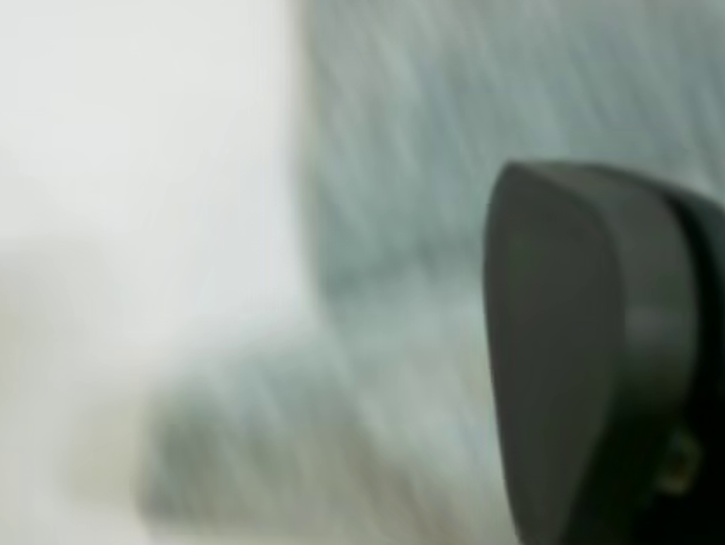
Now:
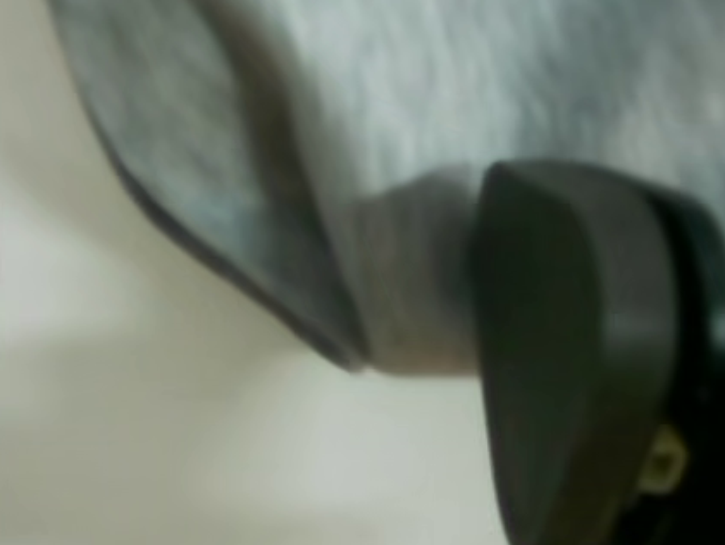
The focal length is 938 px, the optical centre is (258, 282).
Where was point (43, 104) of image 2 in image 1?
[312, 240]
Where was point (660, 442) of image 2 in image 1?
on the gripper
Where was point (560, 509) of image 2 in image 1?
on the gripper
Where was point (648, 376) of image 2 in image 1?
on the gripper
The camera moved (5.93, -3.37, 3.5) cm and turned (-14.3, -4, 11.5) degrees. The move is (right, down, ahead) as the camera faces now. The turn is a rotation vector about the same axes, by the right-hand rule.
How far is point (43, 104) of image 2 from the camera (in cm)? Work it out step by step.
In image 1: (312, 240)
Lens distortion: small
With the camera's turn undone = (312, 240) rotated by (14.3, 4, -11.5) degrees = (348, -19)
Parallax in x = 348 - 43 = 305 px
Pixels from centre = 348 - 258 = 90 px
Depth = (focal length * move right - pixels from centre * move ahead) / parallax = (938 * 5.93 - 90 * 3.5) / 305 = (5562.34 - 315) / 305 = 5247.34 / 305 = 17.2 cm
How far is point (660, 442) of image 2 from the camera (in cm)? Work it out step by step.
In image 1: it moves with the camera, so can't triangulate
Depth: about 7.8 cm
